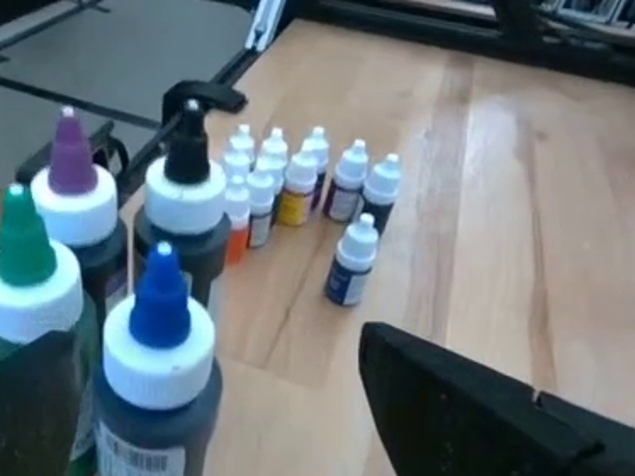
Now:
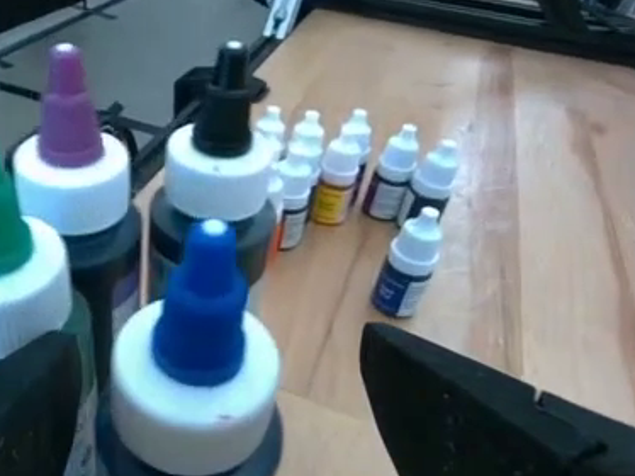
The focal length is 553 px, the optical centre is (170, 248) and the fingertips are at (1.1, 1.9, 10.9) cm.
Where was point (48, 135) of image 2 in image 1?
[56, 172]
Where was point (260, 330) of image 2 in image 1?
[202, 312]
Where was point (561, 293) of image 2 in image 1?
[485, 283]
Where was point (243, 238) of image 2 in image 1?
[204, 246]
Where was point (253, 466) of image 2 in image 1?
[202, 403]
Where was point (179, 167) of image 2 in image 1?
[154, 193]
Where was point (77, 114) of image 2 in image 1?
[77, 157]
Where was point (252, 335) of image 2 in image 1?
[195, 315]
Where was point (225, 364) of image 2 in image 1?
[177, 335]
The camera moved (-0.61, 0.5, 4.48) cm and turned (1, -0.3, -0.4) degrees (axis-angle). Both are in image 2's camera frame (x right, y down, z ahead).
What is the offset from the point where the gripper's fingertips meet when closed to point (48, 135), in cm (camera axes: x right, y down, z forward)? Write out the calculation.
Same point in image 1: (56, 172)
Lens distortion: small
With the camera's turn undone = (56, 172) rotated by (-1, 0.3, 0.4) degrees = (60, 181)
Disparity in y = 181 - 135 = 46 px
Pixels from centre = 181 - 248 = -67 px
Depth = (focal length × move down - pixels from centre × move ahead) / disparity = (553 × 0.5 - (-67) × 4.48) / 46 = (276.5 - (-300.16)) / 46 = 576.66 / 46 = 12.5 cm
Right of the camera = (x - centre x) × depth / focal length = (48 - 170) × 12.5 / 553 = -2.8 cm
Down from the camera = (y - centre y) × depth / focal length = (135 - 248) × 12.5 / 553 = -2.6 cm
Offset = (right, down, depth) - fingertips = (-2.8, -2.6, 12.5) - (1.1, 1.9, 10.9) = (-3.9, -4.5, 1.6) cm
Is that point where the fingertips would close? no
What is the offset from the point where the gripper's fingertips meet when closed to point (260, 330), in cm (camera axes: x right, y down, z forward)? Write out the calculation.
Same point in image 1: (202, 312)
Lens distortion: small
With the camera's turn undone = (202, 312) rotated by (-1, 0.3, 0.4) degrees = (204, 322)
Disparity in x = 204 - 260 = -56 px
Pixels from centre = 204 - 170 = 34 px
Depth = (focal length × move right - pixels from centre × move ahead) / disparity = (553 × (-0.61) - 34 × 4.48) / (-56) = (-337.33 - 152.32) / (-56) = -489.65 / (-56) = 8.7 cm
Right of the camera = (x - centre x) × depth / focal length = (260 - 170) × 8.7 / 553 = 1.4 cm
Down from the camera = (y - centre y) × depth / focal length = (330 - 248) × 8.7 / 553 = 1.3 cm
Offset = (right, down, depth) - fingertips = (1.4, 1.3, 8.7) - (1.1, 1.9, 10.9) = (0.3, -0.6, -2.2) cm
Is that point where the fingertips would close? maybe
